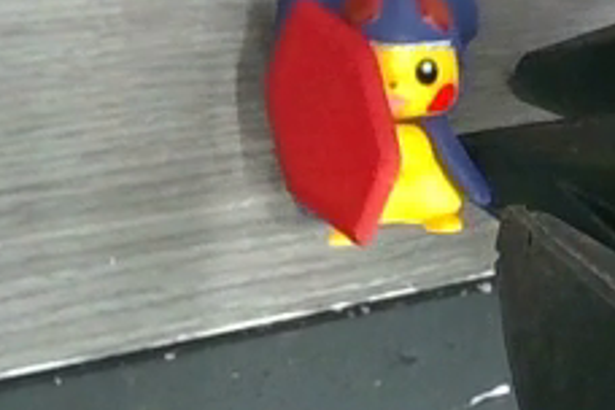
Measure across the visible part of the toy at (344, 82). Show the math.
Real span: about 4.1 cm
Opposite edges: (267, 84), (459, 80)
Apparent span = sqrt((459 - 267)^2 + (84 - 80)^2) = 192 px
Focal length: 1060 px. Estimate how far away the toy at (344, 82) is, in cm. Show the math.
Distance = focal length * real span / apparent span = 1060 * 4.1 / 192 = 22.6 cm
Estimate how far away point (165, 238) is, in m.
0.241
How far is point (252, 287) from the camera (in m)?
0.250
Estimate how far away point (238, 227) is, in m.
0.248
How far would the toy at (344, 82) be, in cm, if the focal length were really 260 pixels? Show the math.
Distance = focal length * real span / apparent span = 260 * 4.1 / 192 = 5.6 cm
